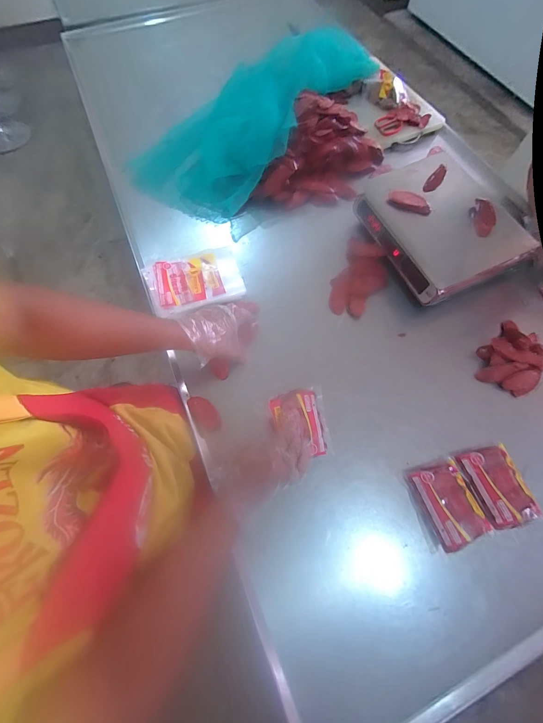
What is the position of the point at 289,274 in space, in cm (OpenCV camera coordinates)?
(4.7, -22.3, 73.2)

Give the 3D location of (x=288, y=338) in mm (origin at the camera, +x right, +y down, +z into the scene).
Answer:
(43, -57, 705)

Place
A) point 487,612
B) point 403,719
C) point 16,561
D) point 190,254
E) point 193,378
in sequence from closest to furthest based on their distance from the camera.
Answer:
point 16,561 → point 403,719 → point 487,612 → point 193,378 → point 190,254

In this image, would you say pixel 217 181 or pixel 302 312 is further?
pixel 217 181

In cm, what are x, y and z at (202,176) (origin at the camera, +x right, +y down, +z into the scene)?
(-19.0, -51.7, 79.5)

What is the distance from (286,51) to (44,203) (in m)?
1.232

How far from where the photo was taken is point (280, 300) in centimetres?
71.4

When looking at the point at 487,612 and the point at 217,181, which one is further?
the point at 217,181

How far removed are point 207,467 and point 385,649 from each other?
0.412 meters

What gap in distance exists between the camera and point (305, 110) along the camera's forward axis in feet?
2.510

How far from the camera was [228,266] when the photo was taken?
2.421 ft

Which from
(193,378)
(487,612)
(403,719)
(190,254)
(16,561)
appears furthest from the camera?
(190,254)

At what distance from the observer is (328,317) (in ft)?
2.294

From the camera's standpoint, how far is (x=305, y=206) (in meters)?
0.811

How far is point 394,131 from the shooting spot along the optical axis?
2.908 feet

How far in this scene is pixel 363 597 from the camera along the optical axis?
514 mm

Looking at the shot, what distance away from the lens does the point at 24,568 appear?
0.697ft

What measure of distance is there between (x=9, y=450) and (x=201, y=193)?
790 millimetres

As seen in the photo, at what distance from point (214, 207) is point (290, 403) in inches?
23.60

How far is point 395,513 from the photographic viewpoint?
1.793 feet

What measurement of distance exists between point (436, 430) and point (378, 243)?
0.468 metres

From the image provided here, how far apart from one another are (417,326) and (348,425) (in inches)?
11.43

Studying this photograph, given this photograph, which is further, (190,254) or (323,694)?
(190,254)
